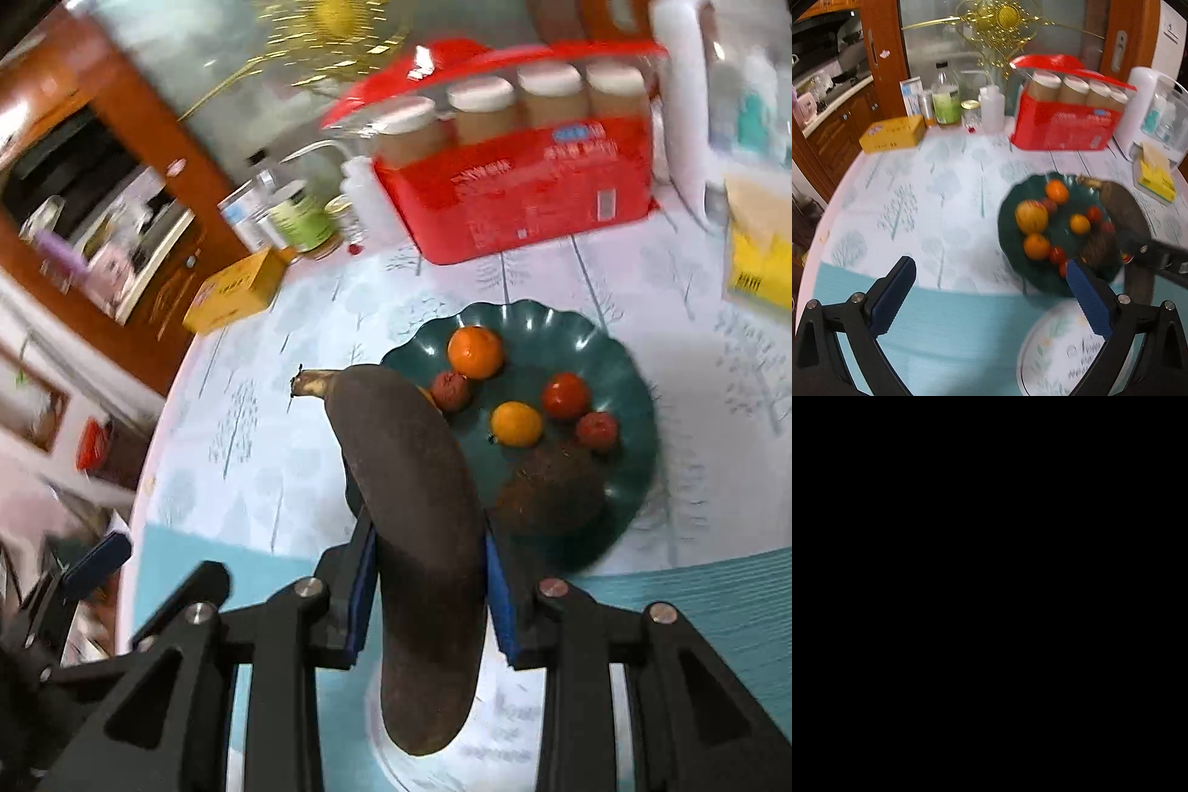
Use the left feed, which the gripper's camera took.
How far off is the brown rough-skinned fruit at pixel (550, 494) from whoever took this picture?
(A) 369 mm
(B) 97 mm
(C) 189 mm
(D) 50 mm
C
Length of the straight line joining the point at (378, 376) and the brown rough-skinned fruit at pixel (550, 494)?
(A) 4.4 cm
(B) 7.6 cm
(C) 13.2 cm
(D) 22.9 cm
C
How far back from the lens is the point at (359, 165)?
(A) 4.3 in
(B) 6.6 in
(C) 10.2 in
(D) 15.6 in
D
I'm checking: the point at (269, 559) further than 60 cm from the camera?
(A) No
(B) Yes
A
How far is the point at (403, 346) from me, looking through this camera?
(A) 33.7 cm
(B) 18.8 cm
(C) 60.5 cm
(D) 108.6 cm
A
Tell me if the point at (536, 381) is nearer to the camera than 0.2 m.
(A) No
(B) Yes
A
